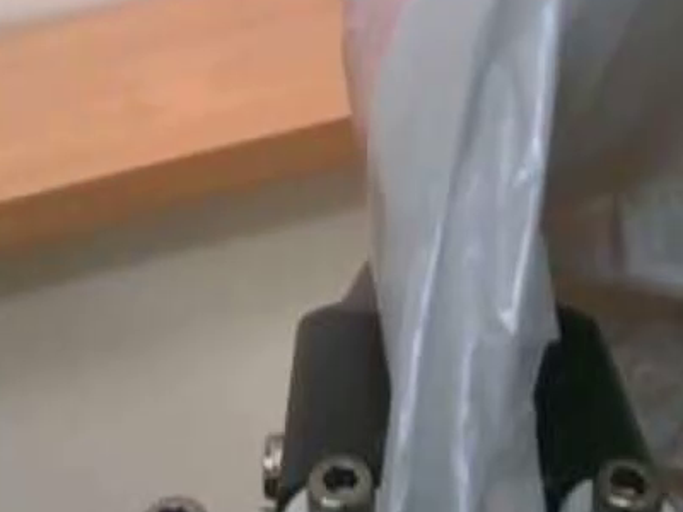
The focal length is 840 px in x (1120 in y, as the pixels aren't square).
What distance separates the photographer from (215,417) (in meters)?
0.333

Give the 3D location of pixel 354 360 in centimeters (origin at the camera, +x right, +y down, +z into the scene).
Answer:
(0.2, 1.2, 12.3)

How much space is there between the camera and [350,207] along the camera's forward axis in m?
0.319

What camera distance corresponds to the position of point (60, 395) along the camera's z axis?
0.317m

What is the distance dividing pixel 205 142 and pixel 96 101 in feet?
0.306

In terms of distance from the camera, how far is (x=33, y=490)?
0.325m

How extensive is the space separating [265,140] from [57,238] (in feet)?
0.244

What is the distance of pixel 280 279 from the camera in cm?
32.2

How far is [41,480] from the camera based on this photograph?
1.066ft

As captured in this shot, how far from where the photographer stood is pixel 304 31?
413 mm

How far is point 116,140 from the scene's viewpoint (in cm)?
30.9

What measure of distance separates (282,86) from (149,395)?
10.5 centimetres

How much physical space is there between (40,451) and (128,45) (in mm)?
192

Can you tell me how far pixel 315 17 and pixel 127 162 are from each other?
171mm

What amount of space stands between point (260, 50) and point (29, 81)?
11.9cm

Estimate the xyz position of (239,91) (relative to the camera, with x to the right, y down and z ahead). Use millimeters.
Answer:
(-40, -50, 340)

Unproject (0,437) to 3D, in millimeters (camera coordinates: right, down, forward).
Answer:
(-128, 51, 317)

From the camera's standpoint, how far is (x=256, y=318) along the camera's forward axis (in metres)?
0.325
